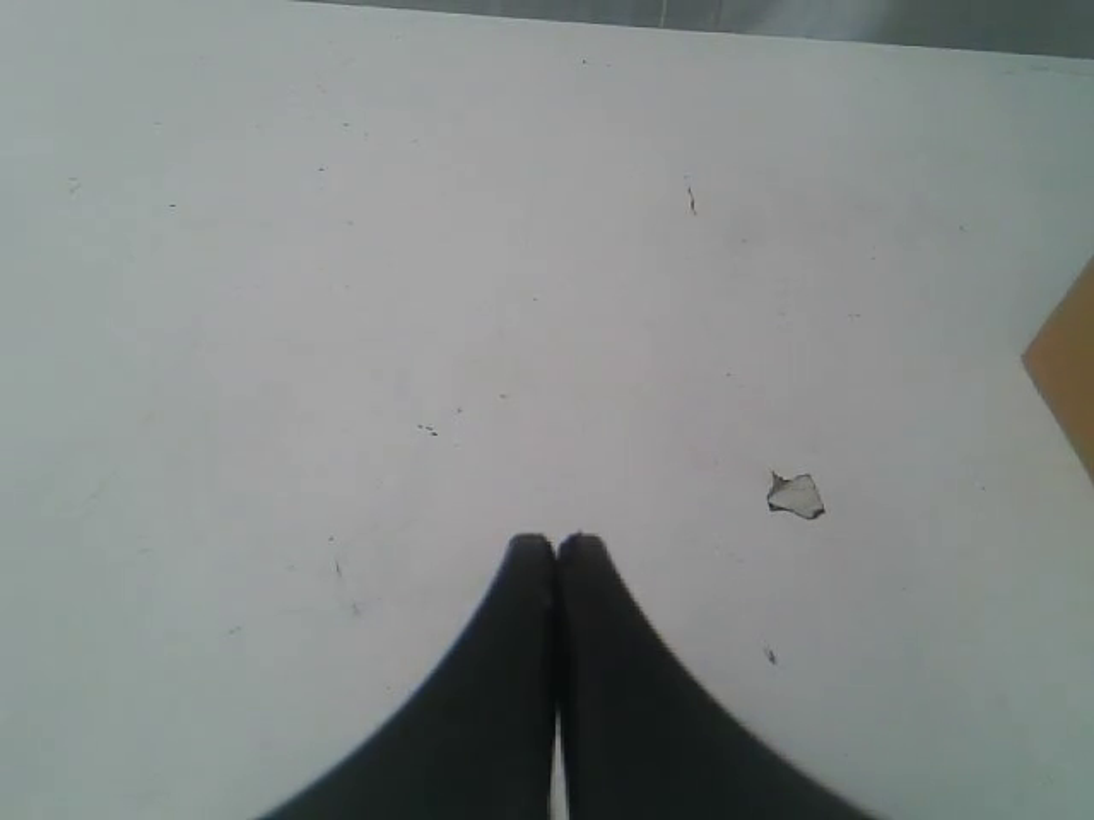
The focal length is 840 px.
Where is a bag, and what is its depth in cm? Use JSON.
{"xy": [1069, 376], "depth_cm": 32.5}
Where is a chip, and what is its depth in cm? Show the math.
Location: (795, 496)
Edges: (768, 495), (821, 497)
Size in the image = √((821 - 768)² + (497 - 495)²) = 53 px
Actual size ≈ 1.8 cm
Distance = focal length × actual size / size in the image = 840 × 1.8 / 53 = 28.5 cm
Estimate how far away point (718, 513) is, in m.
0.283
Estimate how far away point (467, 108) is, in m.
0.484
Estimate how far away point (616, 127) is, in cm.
48.0
